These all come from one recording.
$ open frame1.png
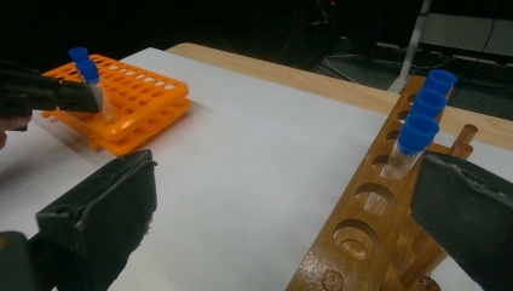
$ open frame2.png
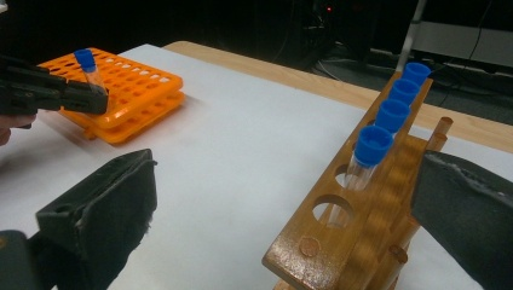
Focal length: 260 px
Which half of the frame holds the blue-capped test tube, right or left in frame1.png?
Left

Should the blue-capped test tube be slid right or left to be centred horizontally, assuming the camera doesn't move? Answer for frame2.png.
Right

